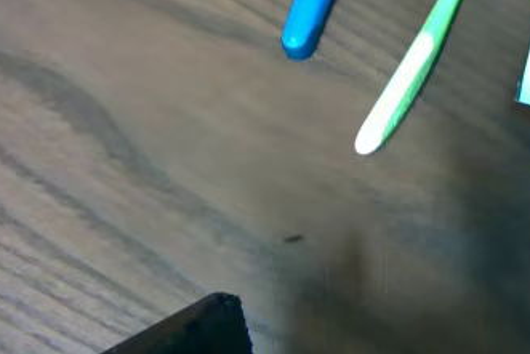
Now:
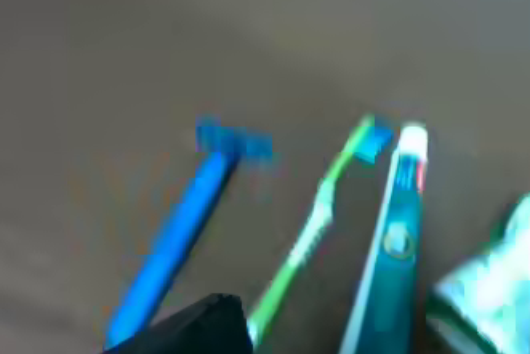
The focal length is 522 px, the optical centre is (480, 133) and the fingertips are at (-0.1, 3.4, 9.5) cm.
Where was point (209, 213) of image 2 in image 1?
out of view
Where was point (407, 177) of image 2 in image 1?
out of view
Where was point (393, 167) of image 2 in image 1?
out of view
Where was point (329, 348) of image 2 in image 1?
[512, 65]
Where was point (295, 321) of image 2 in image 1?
[471, 37]
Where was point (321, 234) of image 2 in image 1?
out of view
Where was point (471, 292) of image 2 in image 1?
out of view
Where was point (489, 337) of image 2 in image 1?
out of view
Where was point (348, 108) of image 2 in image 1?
out of view
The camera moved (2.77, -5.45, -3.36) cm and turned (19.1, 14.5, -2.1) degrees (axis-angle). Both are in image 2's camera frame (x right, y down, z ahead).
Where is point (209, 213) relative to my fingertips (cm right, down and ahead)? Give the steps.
In image 1: out of view, so can't triangulate
Estimated depth: about 24.8 cm
Right of the camera = (x - centre x) * depth / focal length = (209 - 480) * 24.8 / 522 = -12.9 cm
Down from the camera = (y - centre y) * depth / focal length = (213 - 133) * 24.8 / 522 = 3.8 cm
Offset = (right, down, depth) - fingertips = (-12.9, 3.8, 24.8) - (-0.1, 3.4, 9.5) = (-12.8, 0.4, 15.3) cm
Between the fingers? no
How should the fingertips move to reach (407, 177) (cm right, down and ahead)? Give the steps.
In image 1: out of view, so can't triangulate
Estimated depth: about 27.9 cm
Right of the camera = (x - centre x) * depth / focal length = (407 - 480) * 27.9 / 522 = -3.9 cm
Down from the camera = (y - centre y) * depth / focal length = (177 - 133) * 27.9 / 522 = 2.4 cm
Offset = (right, down, depth) - fingertips = (-3.9, 2.4, 27.9) - (-0.1, 3.4, 9.5) = (-3.8, -1.0, 18.4) cm
Between the fingers? no
